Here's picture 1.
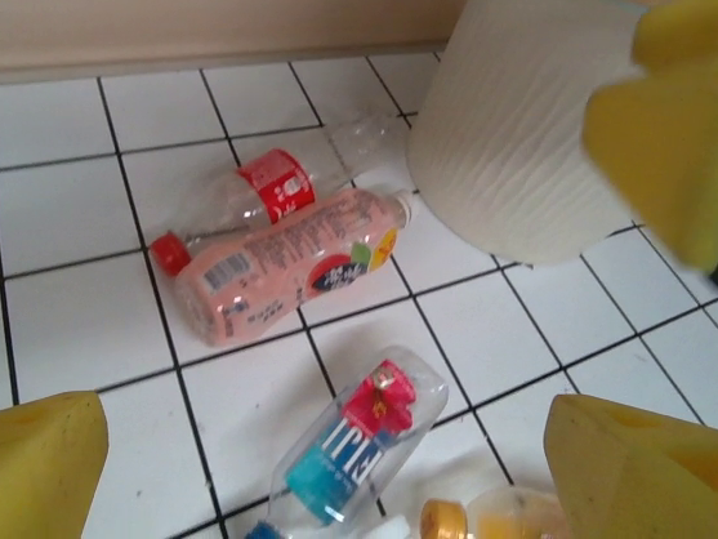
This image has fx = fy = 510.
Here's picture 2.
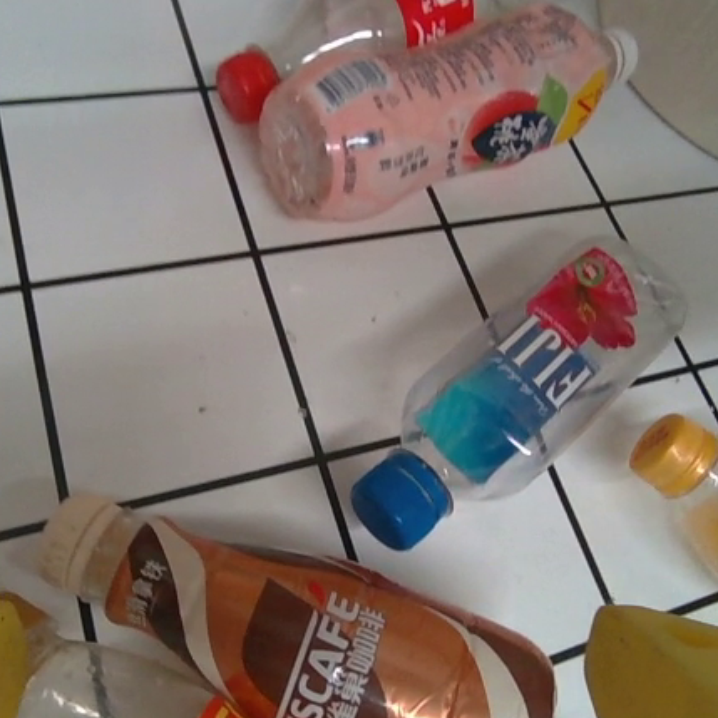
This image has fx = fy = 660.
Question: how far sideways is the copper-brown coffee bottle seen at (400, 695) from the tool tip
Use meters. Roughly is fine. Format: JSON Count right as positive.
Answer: {"right_m": 0.03}

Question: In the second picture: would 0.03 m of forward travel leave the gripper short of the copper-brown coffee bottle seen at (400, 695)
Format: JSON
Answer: {"answer": true}

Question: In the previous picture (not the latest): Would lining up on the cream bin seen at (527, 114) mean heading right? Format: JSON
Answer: {"answer": true}

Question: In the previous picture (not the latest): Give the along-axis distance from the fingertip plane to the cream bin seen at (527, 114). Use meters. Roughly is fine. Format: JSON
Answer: {"answer_m": 0.29}

